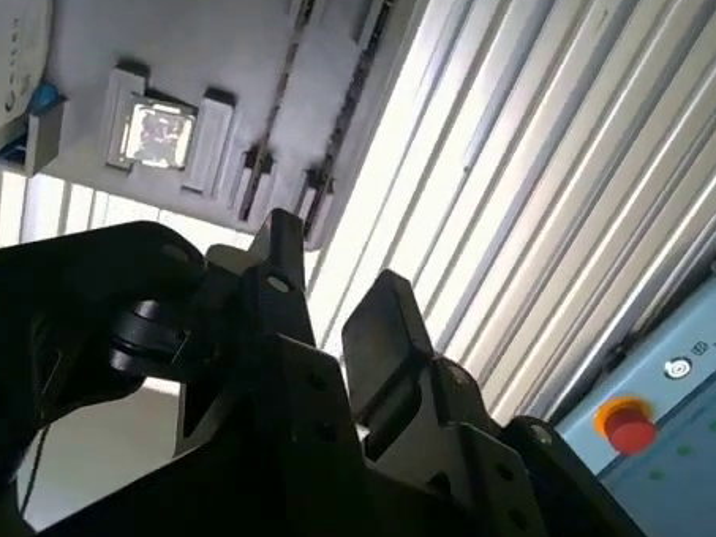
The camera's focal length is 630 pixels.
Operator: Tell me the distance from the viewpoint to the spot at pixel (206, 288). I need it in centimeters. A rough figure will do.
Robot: about 11 cm
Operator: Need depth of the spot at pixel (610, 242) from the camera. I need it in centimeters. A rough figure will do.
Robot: about 40 cm
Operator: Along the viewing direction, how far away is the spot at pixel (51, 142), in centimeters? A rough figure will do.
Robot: about 32 cm
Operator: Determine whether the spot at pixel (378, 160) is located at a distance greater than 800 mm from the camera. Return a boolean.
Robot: false
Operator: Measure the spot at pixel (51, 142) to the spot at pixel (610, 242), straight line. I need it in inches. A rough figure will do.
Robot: about 13 in
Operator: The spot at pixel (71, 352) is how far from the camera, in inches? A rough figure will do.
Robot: about 3 in
